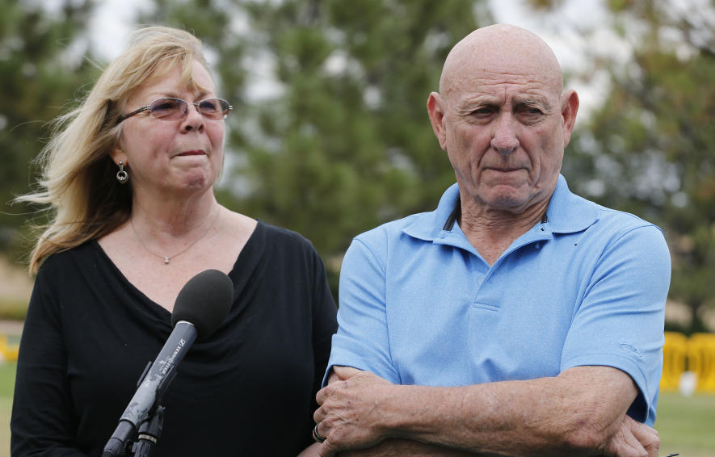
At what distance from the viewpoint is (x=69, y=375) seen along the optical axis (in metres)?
3.16

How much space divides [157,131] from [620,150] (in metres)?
36.9

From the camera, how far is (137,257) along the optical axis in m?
3.39

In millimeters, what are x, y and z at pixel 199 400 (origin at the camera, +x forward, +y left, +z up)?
(3153, 536, -584)

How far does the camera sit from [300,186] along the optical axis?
70.6ft

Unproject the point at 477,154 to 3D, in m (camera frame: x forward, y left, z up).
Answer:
(2.68, -0.35, 0.21)

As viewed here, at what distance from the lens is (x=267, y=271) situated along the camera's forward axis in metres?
3.41

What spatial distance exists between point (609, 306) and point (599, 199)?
3760cm

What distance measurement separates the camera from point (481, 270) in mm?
2694

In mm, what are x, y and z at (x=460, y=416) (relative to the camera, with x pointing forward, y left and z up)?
(2424, -268, -488)

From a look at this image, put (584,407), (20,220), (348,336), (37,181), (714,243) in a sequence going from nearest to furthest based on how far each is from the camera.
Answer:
1. (584,407)
2. (348,336)
3. (37,181)
4. (20,220)
5. (714,243)

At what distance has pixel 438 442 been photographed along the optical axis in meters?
2.47

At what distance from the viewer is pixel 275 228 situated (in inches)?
142

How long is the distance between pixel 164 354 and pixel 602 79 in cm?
1731

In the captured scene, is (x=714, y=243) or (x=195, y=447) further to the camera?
(x=714, y=243)

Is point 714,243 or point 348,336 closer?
point 348,336

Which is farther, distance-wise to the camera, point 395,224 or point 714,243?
point 714,243

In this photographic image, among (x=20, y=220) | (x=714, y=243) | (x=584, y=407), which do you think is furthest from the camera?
(x=714, y=243)

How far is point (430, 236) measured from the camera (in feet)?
9.25

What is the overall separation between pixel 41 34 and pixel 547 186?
22.2 meters

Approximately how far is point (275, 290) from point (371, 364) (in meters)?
0.79

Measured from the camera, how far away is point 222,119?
11.0 feet

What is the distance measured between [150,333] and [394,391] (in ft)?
3.46
